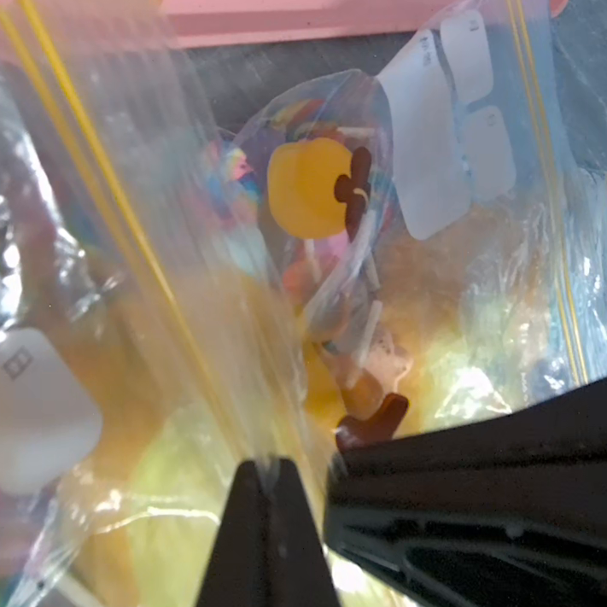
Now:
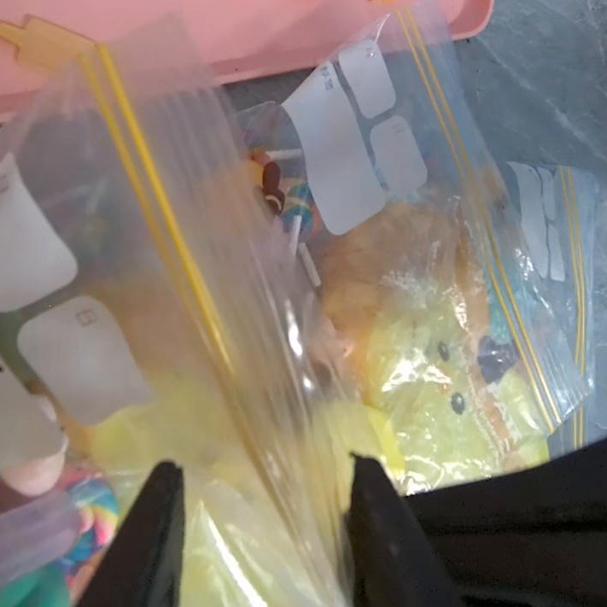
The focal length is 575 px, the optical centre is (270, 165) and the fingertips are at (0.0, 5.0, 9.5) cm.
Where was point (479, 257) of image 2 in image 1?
[551, 272]
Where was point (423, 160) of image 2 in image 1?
[513, 159]
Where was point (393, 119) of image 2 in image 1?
[489, 108]
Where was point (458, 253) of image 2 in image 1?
[529, 267]
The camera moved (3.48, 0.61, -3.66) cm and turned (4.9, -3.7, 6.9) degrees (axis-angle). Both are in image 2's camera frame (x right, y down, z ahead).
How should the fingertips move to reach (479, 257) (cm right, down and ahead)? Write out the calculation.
Same point in image 1: (551, 272)
Lens distortion: small
With the camera's turn undone = (551, 272) rotated by (-4.9, 3.7, -6.9) degrees = (619, 289)
Shift in x = 619 - 479 = 140 px
Pixels from centre = 619 - 270 = 349 px
Depth = (focal length × move right - pixels from centre × move ahead) / shift = (575 × 3.48 - 349 × (-3.66)) / 140 = (2001 - (-1277.34)) / 140 = 3278.34 / 140 = 23.4 cm
Right of the camera ≈ 8.5 cm
Down from the camera ≈ 3.5 cm
From the fingertips = (right, down, depth) - fingertips = (8.5, 3.5, 23.4) - (0.0, 5.0, 9.5) = (8.5, -1.5, 13.9) cm
Between the fingers? no
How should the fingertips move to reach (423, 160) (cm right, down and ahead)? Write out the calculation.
Same point in image 1: (513, 159)
Lens distortion: small
With the camera's turn undone = (513, 159) rotated by (-4.9, 3.7, -6.9) degrees = (559, 176)
Shift in x = 559 - 423 = 136 px
Pixels from centre = 559 - 270 = 289 px
Depth = (focal length × move right - pixels from centre × move ahead) / shift = (575 × 3.48 - 289 × (-3.66)) / 136 = (2001 - (-1057.74)) / 136 = 3058.74 / 136 = 22.5 cm
Right of the camera = (x - centre x) × depth / focal length = (423 - 270) × 22.5 / 575 = 6.0 cm
Down from the camera = (y - centre y) × depth / focal length = (160 - 165) × 22.5 / 575 = -0.2 cm
From the fingertips = (right, down, depth) - fingertips = (6.0, -0.2, 22.5) - (0.0, 5.0, 9.5) = (6.0, -5.2, 13.0) cm
Between the fingers? no
